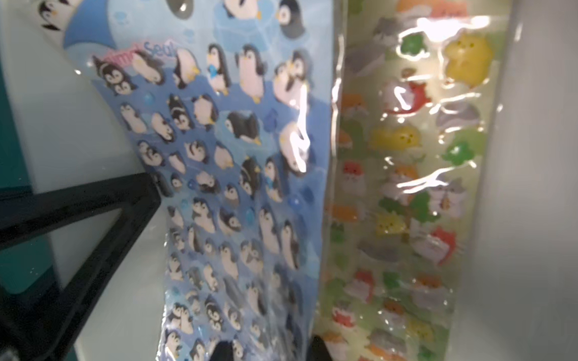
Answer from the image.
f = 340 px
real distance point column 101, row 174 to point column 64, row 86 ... 0.03 m.
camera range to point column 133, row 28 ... 0.09 m.
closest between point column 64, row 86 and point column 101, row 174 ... Point column 64, row 86.
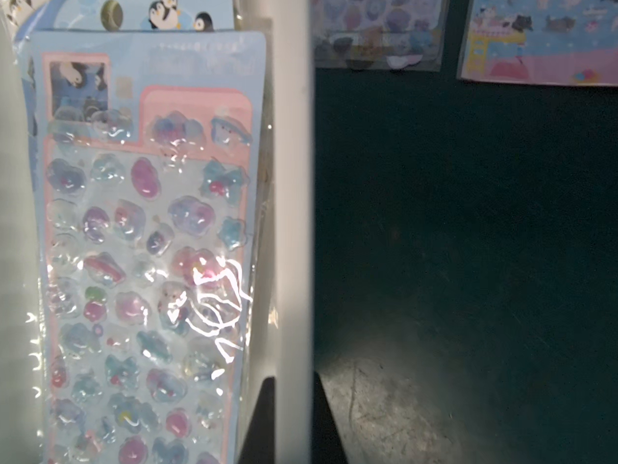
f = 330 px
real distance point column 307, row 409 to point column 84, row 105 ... 0.11 m.
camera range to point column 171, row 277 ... 0.12 m.
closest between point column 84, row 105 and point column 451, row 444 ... Point column 84, row 105.
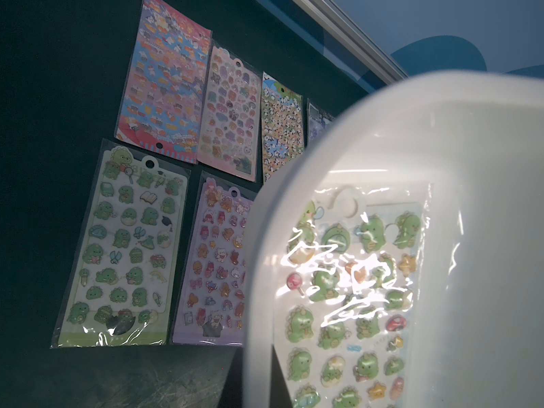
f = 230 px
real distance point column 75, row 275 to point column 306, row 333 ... 0.22 m.
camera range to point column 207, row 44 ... 0.35 m.
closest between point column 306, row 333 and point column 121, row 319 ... Point column 306, row 333.
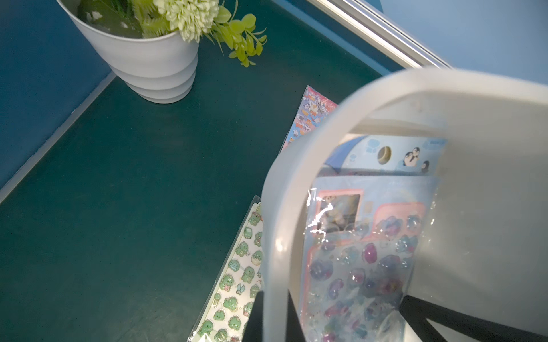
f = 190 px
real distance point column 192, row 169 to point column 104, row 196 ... 0.11 m.
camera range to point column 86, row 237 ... 0.23 m.
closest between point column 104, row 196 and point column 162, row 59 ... Point column 162, row 59.
